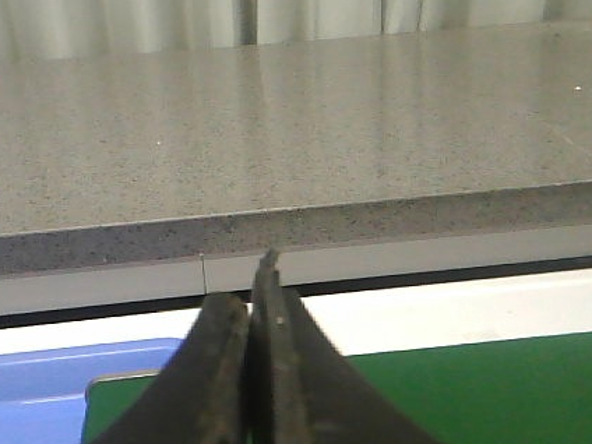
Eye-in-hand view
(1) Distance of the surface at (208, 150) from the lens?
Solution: Roughly 0.736 m.
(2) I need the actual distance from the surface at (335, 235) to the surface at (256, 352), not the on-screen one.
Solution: Roughly 0.516 m.
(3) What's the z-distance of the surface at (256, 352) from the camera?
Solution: Roughly 0.109 m.
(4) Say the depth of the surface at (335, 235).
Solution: Roughly 0.622 m.
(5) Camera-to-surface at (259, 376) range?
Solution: Roughly 0.105 m.
